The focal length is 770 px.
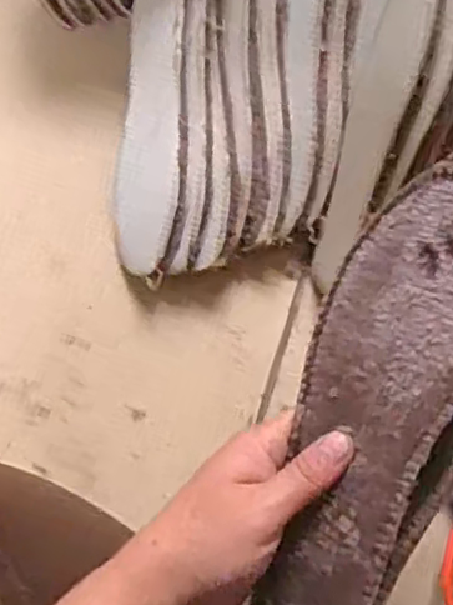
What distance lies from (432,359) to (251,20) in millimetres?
369

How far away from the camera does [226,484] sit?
0.38 metres

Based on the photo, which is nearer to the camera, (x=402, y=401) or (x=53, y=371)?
(x=402, y=401)

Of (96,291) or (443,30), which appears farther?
(96,291)

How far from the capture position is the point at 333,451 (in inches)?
14.98

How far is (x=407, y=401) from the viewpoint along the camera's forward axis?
1.211 feet

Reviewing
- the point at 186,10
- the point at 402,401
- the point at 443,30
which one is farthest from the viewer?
the point at 186,10

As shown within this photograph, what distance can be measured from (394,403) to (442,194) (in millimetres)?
104

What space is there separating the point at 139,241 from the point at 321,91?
190mm

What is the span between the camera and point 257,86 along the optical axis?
0.61 metres

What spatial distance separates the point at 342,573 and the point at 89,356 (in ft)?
1.07

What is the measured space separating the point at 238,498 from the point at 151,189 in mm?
316

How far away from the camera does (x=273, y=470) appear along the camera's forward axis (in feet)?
1.26

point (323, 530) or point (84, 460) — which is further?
point (84, 460)

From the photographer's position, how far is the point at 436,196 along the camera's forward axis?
372 millimetres

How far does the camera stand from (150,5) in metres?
0.63

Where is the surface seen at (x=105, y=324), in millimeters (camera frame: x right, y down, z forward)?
(-100, 17, 653)

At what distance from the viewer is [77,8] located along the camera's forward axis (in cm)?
68.1

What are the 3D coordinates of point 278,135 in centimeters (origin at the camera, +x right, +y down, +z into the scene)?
(4.2, -13.4, 60.6)

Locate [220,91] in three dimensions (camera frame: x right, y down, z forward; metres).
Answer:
(-0.005, -0.172, 0.615)

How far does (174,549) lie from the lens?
36.9 cm

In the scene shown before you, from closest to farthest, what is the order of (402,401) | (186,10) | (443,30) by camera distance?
(402,401)
(443,30)
(186,10)

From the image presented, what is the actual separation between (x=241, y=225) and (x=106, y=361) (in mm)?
157
